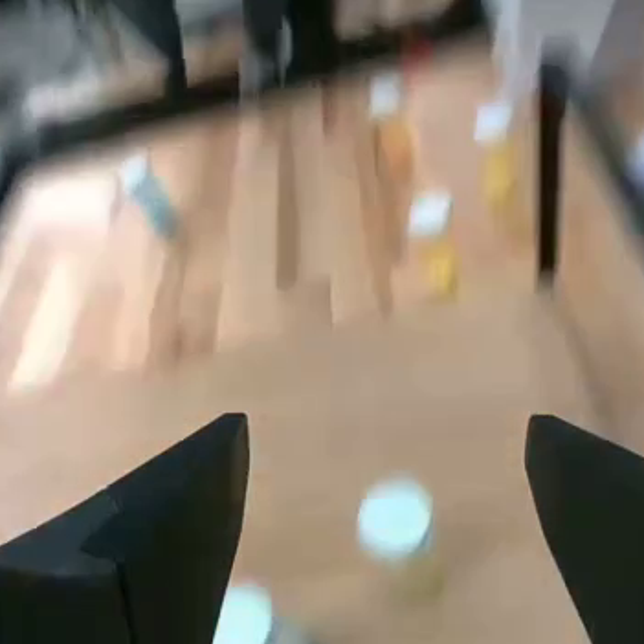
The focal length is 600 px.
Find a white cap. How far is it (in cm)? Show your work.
Pixel: (397, 503)
Endpoints: (358, 519), (432, 519)
Span in the image = 432 - 358 = 74 px
True span ≈ 2.5 cm
Distance from the camera = focal length × true span / span in the image = 600 × 2.5 / 74 = 20.3 cm
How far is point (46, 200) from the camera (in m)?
0.62
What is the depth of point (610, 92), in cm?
48.4
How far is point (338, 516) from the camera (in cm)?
28.1
